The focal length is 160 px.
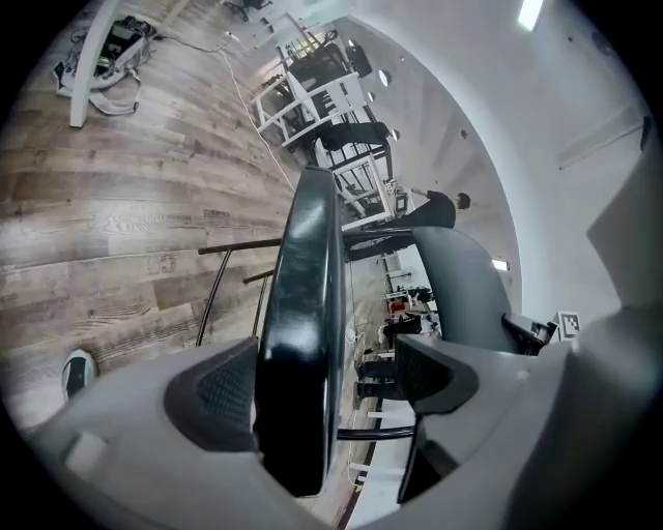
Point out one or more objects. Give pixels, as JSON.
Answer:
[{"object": "seat", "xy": [300, 311]}]

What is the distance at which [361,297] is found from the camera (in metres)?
2.431

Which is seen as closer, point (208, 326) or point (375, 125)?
point (208, 326)

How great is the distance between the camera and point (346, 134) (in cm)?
148.5

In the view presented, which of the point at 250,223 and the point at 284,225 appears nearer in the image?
the point at 250,223

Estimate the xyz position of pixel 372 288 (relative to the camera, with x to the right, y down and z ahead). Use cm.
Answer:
(94.9, 58.4, 333.3)

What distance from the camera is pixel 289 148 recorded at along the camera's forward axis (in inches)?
54.87

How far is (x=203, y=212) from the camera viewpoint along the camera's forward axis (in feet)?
1.857

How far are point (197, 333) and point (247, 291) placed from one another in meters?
0.303

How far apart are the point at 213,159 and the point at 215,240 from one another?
0.462 m

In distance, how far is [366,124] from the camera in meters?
1.604

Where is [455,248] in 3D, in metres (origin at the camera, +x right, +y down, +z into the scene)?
(0.312, -0.032, 0.324)

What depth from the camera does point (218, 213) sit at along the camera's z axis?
63.3 centimetres

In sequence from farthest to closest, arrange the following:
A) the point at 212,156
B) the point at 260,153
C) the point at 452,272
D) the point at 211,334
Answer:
the point at 260,153 → the point at 212,156 → the point at 211,334 → the point at 452,272

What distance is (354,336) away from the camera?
1714 mm

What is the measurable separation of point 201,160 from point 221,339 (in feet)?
2.759

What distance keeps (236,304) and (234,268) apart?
0.171m

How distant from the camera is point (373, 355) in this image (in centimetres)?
233.1
